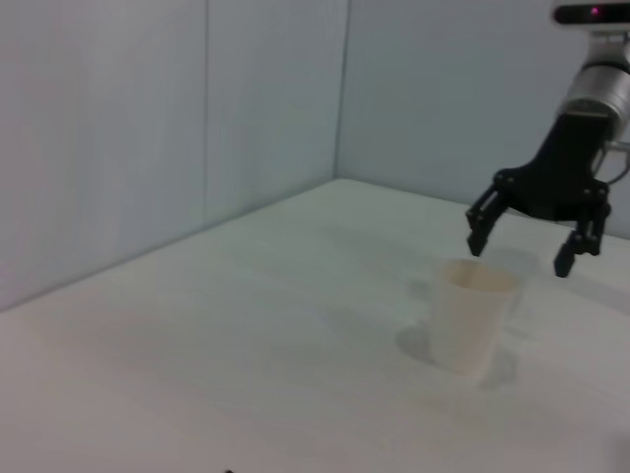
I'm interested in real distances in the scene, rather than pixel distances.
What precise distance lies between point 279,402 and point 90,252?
280 mm

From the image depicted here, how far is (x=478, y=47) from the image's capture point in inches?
35.85

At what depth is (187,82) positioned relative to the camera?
67.7cm

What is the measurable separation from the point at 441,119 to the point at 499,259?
298 mm

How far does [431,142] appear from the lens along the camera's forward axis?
3.227 feet

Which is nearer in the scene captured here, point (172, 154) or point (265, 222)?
point (172, 154)

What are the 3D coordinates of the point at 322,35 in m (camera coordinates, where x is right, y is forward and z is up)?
(0.021, 0.922, 0.311)

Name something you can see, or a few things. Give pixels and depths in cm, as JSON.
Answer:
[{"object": "pale paper cup", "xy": [470, 316], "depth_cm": 49.4}]

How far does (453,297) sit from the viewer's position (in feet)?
1.609

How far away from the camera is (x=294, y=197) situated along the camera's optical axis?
0.937 meters

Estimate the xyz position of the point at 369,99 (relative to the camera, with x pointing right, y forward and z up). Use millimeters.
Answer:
(103, 1012, 236)

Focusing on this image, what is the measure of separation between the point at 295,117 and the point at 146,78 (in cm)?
32.3

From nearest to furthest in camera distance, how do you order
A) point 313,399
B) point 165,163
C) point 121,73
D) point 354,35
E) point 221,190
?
point 313,399, point 121,73, point 165,163, point 221,190, point 354,35

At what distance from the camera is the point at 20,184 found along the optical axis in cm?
52.3

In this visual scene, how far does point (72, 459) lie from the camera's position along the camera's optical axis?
0.373 meters

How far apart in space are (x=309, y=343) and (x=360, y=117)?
590mm

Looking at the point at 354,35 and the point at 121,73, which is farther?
the point at 354,35

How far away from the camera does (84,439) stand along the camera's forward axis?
391 millimetres
